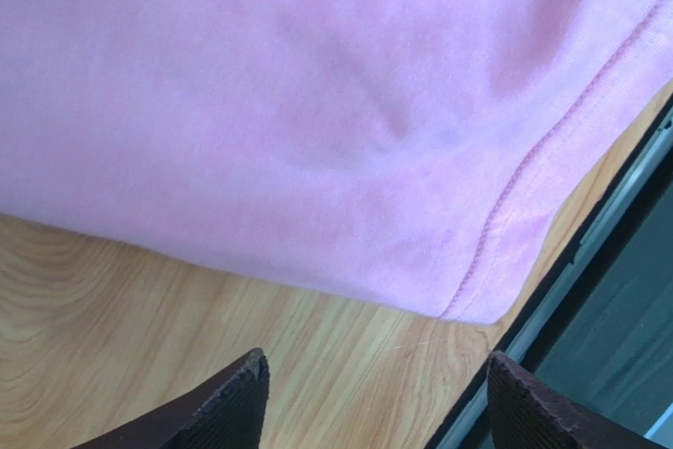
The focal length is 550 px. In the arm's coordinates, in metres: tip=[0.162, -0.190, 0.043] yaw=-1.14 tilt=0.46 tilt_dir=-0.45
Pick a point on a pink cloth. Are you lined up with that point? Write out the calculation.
Pink cloth: pixel (339, 141)
Going straight down, the gripper lands at: (333, 291)
Gap right in the image ~ 0.002 m
Gap up in the image ~ 0.052 m
Image right, in the arm's axes = (cos(yaw), sin(yaw)) = (cos(-1.14), sin(-1.14)) = (0.418, -0.909)
Image up, in the arm's axes = (-sin(yaw), cos(yaw)) = (0.909, 0.418)
Move = gap right * image right + gap up * image up = 0.002 * (0.418, -0.909) + 0.052 * (0.909, 0.418) = (0.048, 0.020) m
Goal = tip + move = (0.162, -0.190) + (0.048, 0.020) = (0.210, -0.170) m
Distance to move = sqrt(0.048**2 + 0.020**2) = 0.052 m
Lined up (within 0.02 m)? 0.052 >= 0.02, so no
